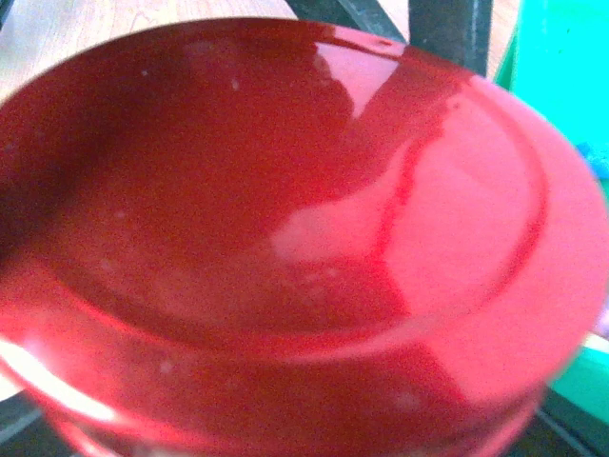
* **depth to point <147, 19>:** 33 centimeters
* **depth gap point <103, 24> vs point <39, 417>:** 27 centimeters
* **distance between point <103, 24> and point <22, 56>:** 7 centimeters
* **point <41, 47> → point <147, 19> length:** 9 centimeters
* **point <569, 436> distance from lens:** 5 centimeters
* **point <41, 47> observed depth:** 30 centimeters
